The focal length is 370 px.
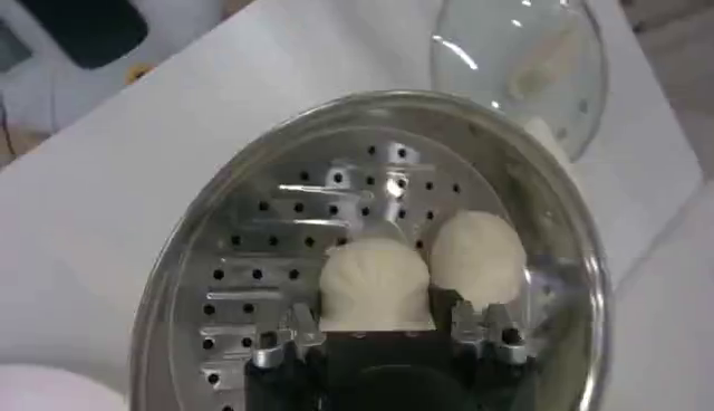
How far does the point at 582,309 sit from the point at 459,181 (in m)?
0.127

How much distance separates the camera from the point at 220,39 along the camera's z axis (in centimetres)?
37.5

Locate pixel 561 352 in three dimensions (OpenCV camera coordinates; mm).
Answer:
(151, 105, 269)

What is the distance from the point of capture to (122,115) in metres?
0.348

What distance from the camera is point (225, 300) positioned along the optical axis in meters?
0.241

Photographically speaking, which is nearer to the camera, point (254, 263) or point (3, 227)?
point (254, 263)

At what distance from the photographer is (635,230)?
1.828 feet

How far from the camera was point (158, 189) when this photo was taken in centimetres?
35.8

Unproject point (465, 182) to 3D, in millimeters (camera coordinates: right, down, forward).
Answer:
(83, -22, 284)

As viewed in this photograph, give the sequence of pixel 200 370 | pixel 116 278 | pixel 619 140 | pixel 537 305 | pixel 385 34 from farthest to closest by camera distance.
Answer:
1. pixel 619 140
2. pixel 385 34
3. pixel 116 278
4. pixel 537 305
5. pixel 200 370

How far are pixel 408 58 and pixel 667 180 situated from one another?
47.6 centimetres

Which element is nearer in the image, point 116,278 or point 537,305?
point 537,305

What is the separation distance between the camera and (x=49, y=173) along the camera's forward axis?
12.99 inches

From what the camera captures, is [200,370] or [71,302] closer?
[200,370]

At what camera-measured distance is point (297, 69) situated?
39.9 cm

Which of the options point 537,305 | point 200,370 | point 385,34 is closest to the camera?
point 200,370

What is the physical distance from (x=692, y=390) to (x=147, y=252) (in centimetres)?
59.1

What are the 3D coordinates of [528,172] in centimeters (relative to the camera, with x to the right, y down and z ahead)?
(11.9, -2.7, 25.6)

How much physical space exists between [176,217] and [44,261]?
11.8cm

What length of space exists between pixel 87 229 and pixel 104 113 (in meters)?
0.111

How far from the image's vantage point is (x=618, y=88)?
547 mm

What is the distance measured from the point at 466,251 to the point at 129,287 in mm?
316

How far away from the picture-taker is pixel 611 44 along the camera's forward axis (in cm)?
54.5
